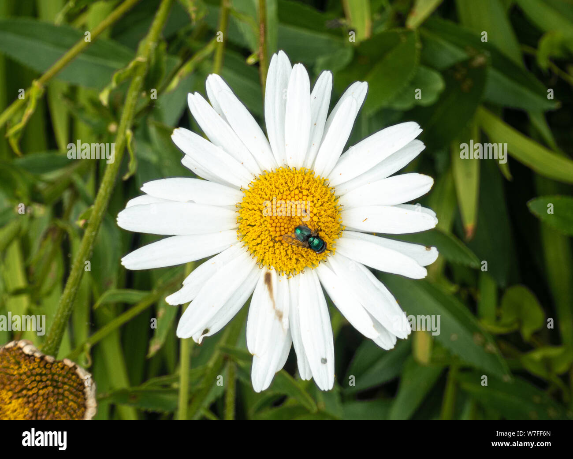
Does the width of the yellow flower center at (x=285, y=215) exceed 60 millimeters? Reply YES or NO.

NO

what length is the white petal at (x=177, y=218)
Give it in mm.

My estimate is 27 millimeters.

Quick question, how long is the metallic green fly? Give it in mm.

Around 10 millimeters, longest side.

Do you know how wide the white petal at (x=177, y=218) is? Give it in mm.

Approximately 7 millimeters.

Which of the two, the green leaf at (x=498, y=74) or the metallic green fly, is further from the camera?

The green leaf is farther.

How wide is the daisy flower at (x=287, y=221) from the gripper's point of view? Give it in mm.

It measures about 79 millimeters.

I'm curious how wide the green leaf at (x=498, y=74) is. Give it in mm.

About 16 millimeters across.

